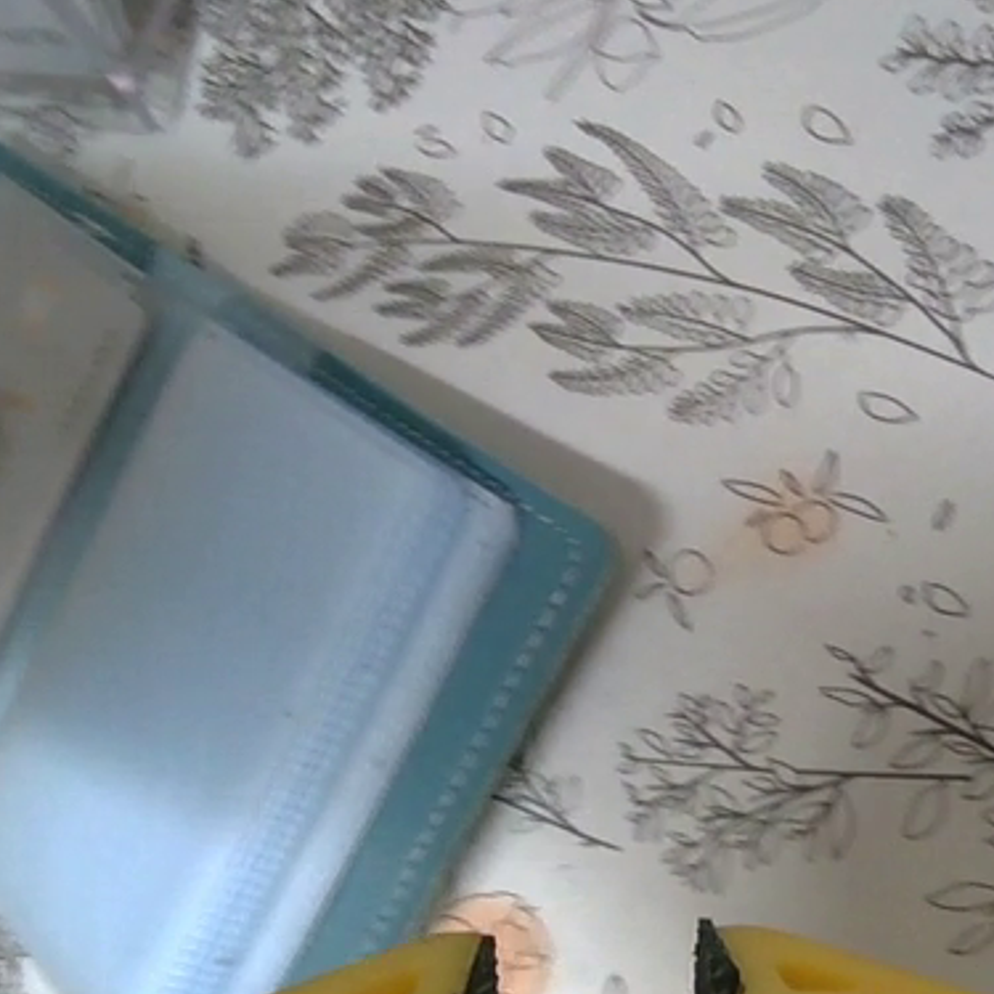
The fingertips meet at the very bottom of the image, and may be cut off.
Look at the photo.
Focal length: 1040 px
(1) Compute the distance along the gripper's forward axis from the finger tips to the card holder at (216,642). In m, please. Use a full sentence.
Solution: The forward offset of the card holder at (216,642) from the gripper's fingertips along the tool axis is 0.059 m.
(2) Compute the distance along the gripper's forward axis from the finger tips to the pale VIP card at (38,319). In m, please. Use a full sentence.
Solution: The forward offset of the pale VIP card at (38,319) from the gripper's fingertips along the tool axis is 0.108 m.
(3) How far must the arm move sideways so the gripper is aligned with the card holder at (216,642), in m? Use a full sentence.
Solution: Seen from the wrist camera, the card holder at (216,642) is offset from the fingertips by 0.053 m to the left.
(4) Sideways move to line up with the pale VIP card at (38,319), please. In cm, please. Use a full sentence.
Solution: The side offset from the fingertips to the pale VIP card at (38,319) works out to 9.3 cm to the left.
